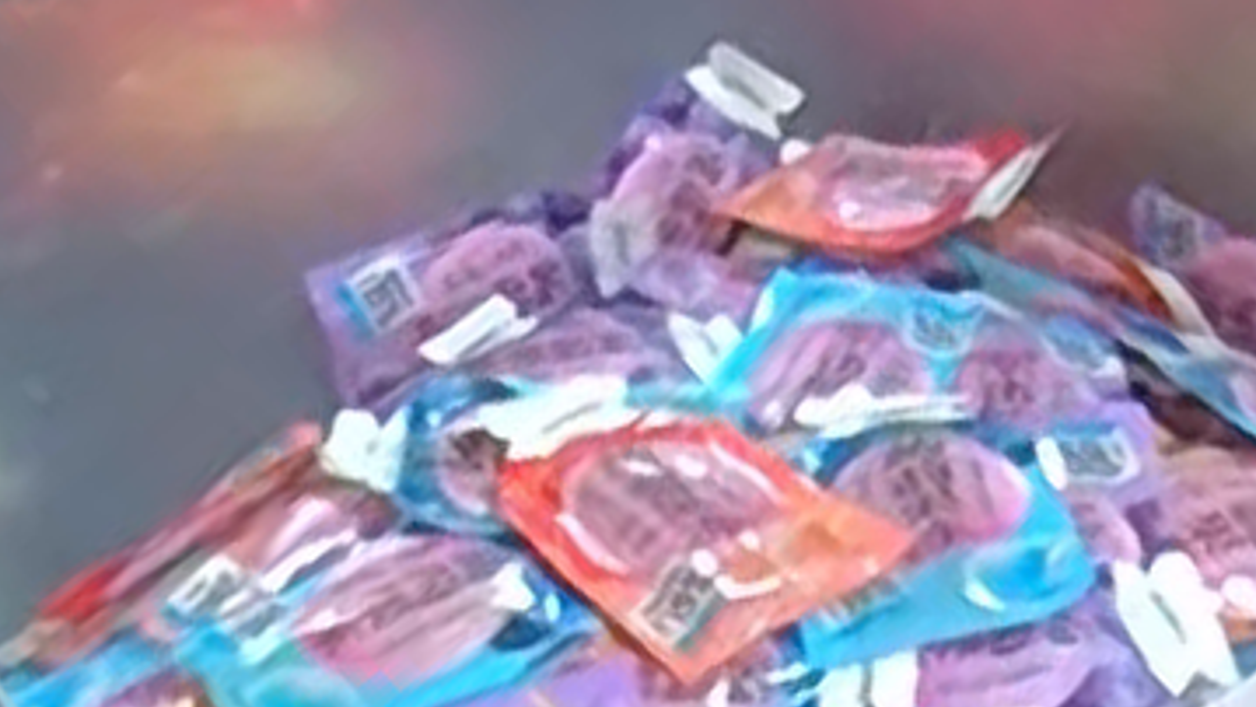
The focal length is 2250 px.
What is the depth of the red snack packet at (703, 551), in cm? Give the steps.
Opposite edges: (497, 476), (908, 551)
Physical size ≈ 7.4 cm
Apparent size = √((908 − 497)² + (551 − 476)²) = 418 px
Distance from the camera = focal length × physical size ÷ apparent size = 2250 × 7.4 ÷ 418 = 39.8 cm
